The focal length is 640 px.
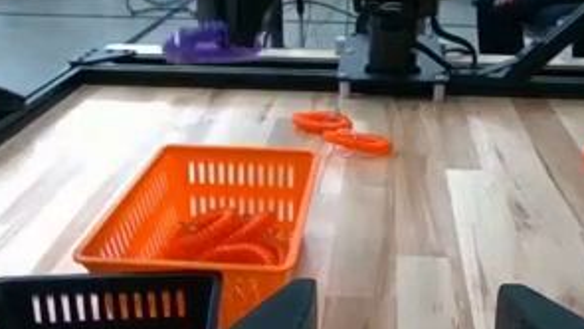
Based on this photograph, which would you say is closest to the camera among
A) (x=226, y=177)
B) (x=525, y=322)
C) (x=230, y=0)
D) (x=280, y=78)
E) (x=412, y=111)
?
(x=525, y=322)

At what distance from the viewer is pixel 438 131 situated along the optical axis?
0.62 m

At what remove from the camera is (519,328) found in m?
0.09

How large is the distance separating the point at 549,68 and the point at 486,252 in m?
0.40

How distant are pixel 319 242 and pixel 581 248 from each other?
18.0 centimetres

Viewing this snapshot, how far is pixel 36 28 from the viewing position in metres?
3.46

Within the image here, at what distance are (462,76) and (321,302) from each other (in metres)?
0.42

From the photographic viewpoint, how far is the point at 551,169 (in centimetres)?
53.6

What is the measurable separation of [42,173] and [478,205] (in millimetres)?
359

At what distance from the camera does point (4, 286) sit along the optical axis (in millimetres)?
313

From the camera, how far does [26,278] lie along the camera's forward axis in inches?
12.44

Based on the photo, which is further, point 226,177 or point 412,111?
point 412,111

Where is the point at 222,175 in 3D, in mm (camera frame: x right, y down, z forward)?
(-47, 8, 458)

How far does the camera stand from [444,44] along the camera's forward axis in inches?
32.05

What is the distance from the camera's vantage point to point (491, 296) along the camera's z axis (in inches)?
14.80

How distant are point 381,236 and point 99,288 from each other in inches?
7.87

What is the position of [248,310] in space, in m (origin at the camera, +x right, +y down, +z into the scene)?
(-0.021, 0.075, 0.330)

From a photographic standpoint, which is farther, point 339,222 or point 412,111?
point 412,111

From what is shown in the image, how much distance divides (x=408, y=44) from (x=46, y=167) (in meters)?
0.39

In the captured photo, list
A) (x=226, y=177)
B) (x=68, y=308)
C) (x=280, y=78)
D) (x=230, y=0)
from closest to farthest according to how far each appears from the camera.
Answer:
(x=68, y=308)
(x=230, y=0)
(x=226, y=177)
(x=280, y=78)

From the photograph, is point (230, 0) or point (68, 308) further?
point (230, 0)

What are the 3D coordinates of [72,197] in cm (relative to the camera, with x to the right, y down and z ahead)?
(-16.9, 2.6, 51.9)

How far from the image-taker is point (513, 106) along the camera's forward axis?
0.68 meters
